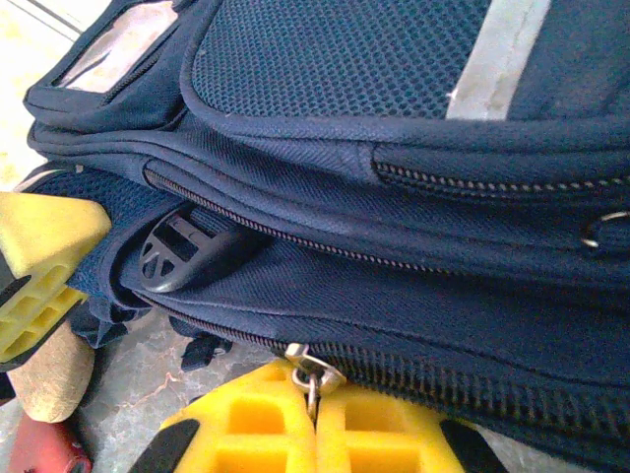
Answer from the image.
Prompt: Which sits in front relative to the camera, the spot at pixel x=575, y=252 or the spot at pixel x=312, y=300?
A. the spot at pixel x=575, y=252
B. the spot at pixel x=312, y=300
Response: A

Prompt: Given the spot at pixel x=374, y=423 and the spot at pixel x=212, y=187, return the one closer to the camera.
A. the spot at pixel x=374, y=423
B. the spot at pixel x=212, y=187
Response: A

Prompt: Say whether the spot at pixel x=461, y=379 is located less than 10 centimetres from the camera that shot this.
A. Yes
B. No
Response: A

